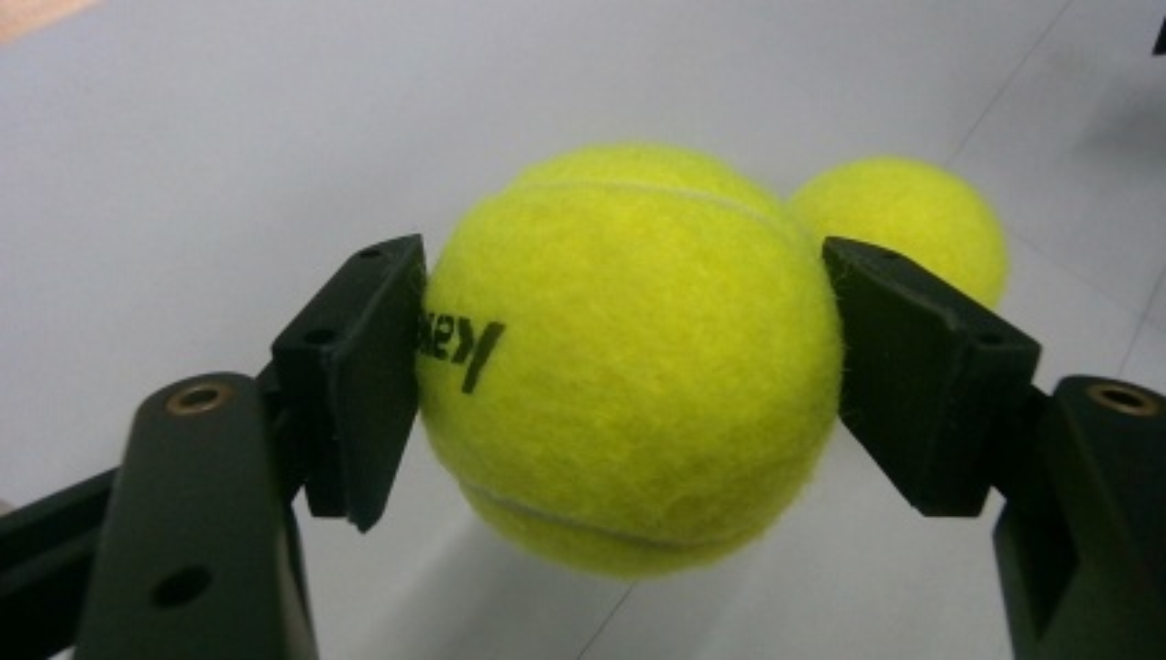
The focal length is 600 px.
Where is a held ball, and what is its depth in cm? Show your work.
Location: (911, 215)
Endpoints: (820, 176), (1007, 256)
Span in the image = sqrt((1007 - 820)^2 + (256 - 176)^2) = 203 px
True span: about 5.4 cm
Depth = focal length * true span / span in the image = 600 * 5.4 / 203 = 16.0 cm
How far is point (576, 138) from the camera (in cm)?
23.5
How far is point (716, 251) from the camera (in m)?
0.083
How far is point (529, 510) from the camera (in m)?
0.089
